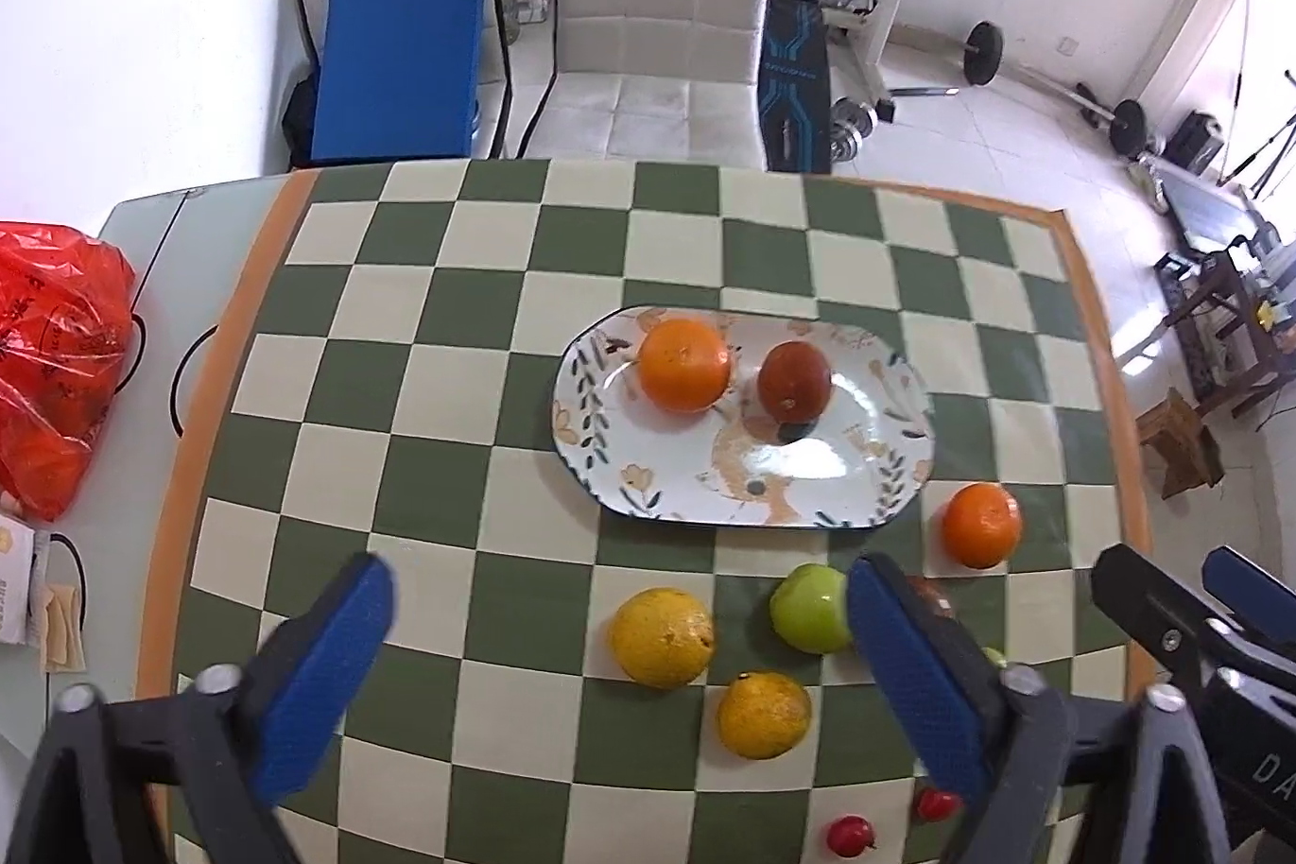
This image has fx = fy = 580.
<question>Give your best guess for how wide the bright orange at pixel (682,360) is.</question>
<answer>Roughly 62 mm</answer>
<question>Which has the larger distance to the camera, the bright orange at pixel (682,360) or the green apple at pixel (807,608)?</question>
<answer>The bright orange</answer>
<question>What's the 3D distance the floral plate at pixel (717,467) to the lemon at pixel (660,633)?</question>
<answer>Roughly 129 mm</answer>
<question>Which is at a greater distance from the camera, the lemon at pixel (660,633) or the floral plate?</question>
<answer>The floral plate</answer>
